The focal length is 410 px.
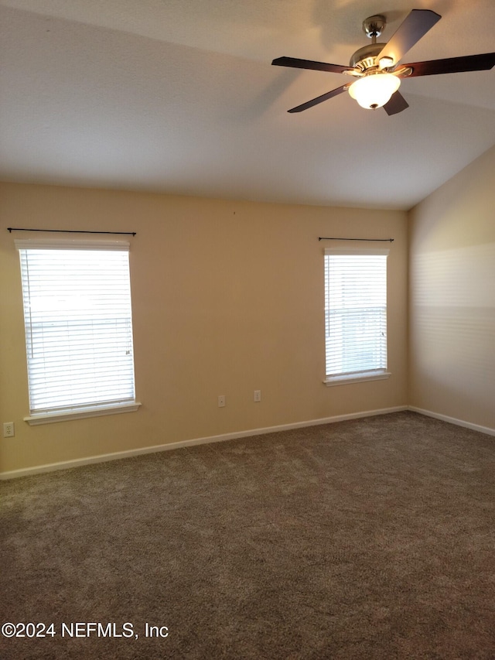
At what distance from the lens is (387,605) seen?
75.5 inches

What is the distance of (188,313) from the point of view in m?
3.97

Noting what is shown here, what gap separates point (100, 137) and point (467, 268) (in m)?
3.64

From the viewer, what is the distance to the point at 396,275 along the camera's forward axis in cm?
497

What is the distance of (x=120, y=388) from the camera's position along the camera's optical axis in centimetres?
377

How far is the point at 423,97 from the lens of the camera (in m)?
2.95

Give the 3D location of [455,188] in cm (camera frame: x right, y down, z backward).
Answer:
(218, -148, -433)

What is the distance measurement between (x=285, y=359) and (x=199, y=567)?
249 cm

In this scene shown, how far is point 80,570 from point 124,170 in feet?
9.33

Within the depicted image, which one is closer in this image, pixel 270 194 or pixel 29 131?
pixel 29 131

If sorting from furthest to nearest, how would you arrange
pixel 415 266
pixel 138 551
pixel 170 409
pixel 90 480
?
pixel 415 266, pixel 170 409, pixel 90 480, pixel 138 551

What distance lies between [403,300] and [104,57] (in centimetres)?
403

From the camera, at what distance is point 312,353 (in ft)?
14.9

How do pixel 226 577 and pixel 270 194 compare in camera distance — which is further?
pixel 270 194

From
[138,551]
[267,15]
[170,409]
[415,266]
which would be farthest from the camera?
[415,266]

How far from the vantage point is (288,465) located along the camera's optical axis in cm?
350

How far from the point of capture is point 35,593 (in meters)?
2.06

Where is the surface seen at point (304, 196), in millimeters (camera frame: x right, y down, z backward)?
(583, -1365, -4246)

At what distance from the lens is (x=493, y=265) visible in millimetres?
4012

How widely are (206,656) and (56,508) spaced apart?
1.70 metres

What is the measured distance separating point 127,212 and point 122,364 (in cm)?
137

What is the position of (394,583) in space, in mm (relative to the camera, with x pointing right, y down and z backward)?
(731, 1265, -2062)

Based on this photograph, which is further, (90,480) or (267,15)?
(90,480)
